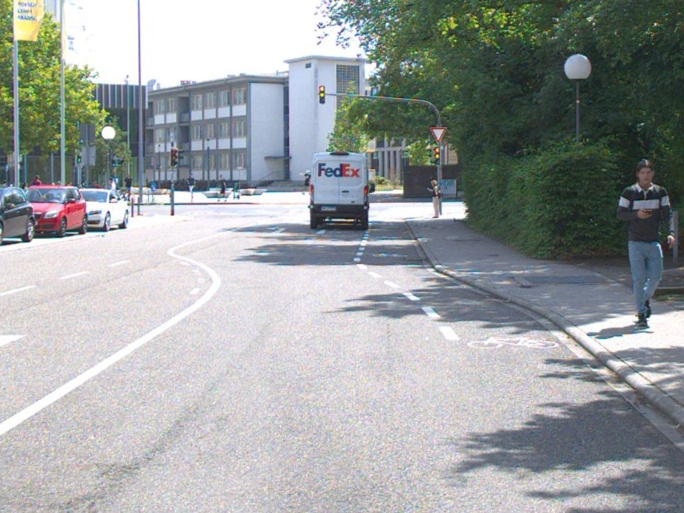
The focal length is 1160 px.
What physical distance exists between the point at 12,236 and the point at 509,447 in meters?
25.8

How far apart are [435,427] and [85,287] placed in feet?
36.6

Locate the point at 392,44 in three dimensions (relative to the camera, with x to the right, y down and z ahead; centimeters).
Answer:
(179, -725, 4130)

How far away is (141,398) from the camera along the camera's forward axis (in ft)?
28.1

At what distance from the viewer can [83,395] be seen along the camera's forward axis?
341 inches

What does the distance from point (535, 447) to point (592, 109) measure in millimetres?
22152

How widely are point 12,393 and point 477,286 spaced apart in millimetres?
10013

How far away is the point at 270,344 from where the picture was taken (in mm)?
11298

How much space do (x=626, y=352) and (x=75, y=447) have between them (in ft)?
17.3

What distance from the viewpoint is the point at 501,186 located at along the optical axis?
31245 mm

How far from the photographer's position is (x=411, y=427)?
24.5 ft

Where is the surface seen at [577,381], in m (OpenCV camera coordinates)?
(1.86, 0.94, 9.13)

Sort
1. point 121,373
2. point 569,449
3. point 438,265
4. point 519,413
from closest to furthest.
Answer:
point 569,449
point 519,413
point 121,373
point 438,265

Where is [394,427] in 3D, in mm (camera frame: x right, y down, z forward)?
(338, 1039, 7511)

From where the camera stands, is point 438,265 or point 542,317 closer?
point 542,317

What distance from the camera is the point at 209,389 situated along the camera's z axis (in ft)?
29.0

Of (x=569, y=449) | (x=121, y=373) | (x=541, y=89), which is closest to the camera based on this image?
(x=569, y=449)

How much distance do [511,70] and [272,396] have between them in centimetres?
2144

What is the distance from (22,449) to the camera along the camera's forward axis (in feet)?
22.8

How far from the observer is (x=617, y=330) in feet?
39.0

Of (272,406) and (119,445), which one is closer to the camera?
(119,445)

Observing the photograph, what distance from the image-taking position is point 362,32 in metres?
41.8

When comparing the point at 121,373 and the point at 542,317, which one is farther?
the point at 542,317
